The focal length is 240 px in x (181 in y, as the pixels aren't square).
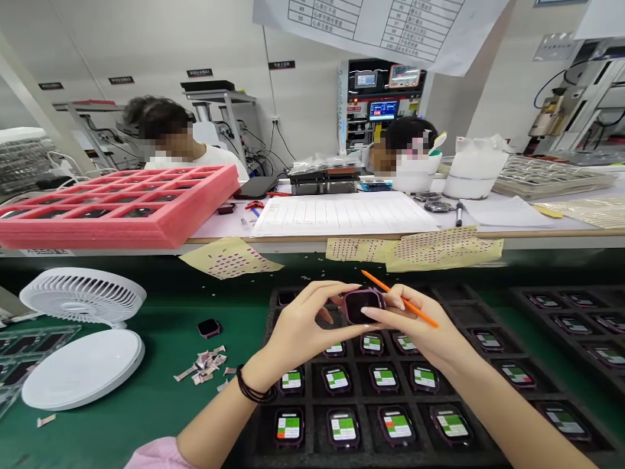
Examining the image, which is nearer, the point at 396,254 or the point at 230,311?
the point at 396,254

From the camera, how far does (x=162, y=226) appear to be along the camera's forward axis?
1.076ft

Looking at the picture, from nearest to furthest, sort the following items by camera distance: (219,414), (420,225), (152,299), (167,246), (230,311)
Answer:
(219,414), (167,246), (420,225), (230,311), (152,299)

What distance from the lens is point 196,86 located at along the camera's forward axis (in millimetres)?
1933

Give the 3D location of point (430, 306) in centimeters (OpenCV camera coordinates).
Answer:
(12.5, 10.2, 25.4)

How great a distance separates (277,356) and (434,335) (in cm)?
15.7

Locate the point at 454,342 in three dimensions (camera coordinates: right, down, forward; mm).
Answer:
(137, 139, 229)

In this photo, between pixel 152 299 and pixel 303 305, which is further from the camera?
pixel 152 299

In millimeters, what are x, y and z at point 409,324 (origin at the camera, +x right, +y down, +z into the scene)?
(96, 118, 234)

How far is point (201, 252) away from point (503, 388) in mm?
459

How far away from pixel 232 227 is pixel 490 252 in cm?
44.4

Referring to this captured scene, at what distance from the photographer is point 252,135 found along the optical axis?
312.6cm

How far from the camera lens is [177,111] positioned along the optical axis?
0.96 m

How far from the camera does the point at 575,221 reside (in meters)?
0.41

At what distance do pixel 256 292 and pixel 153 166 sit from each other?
3.612 ft

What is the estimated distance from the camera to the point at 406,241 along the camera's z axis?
40.2 cm

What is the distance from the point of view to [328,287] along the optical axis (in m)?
0.26

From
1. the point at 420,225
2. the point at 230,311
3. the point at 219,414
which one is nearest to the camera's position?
the point at 219,414

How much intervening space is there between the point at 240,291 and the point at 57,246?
14.52 inches

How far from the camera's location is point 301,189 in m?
0.68

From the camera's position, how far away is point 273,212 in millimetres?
481

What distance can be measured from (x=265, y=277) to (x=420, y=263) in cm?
41.1

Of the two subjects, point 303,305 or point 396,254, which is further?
point 396,254
